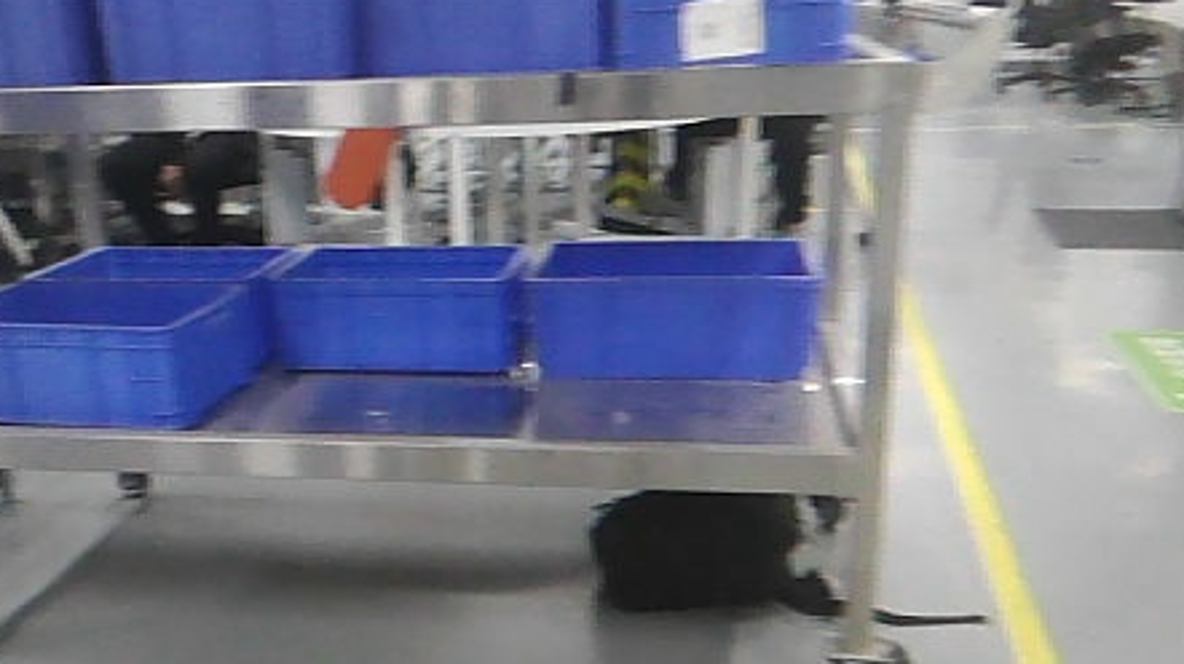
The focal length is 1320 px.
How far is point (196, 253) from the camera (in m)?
2.38
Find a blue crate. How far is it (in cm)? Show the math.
Position in the image: (625, 309)
Endpoints: (534, 310), (815, 310)
Size in pixels = 815 - 534 = 281 px
True size ≈ 42.8 cm
Distance from the camera = focal length * true size / size in pixels = 1320 * 42.8 / 281 = 201.1 cm
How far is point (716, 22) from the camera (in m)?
1.77
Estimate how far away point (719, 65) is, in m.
1.75
